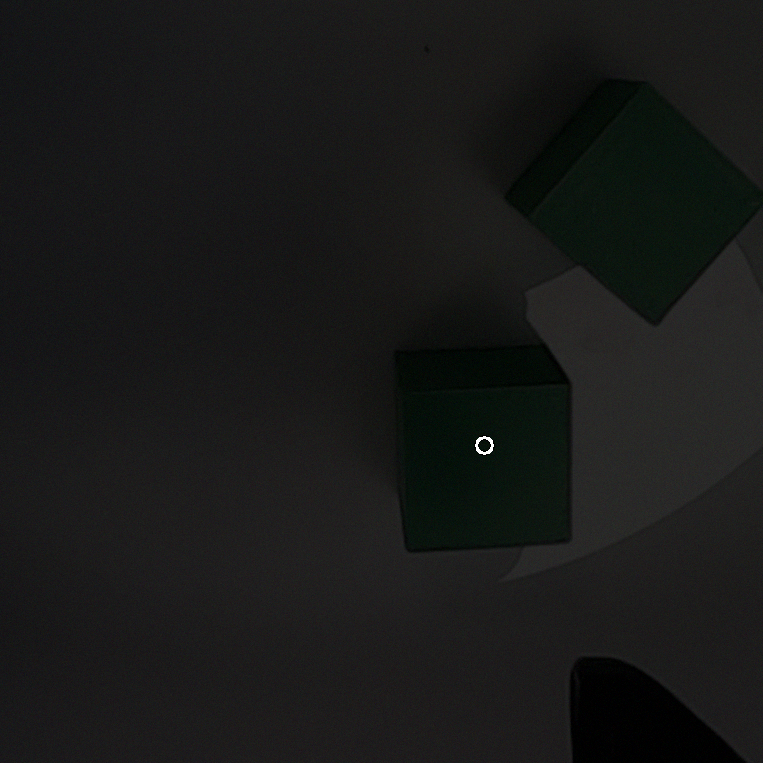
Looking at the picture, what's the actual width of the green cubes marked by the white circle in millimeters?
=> 22 mm
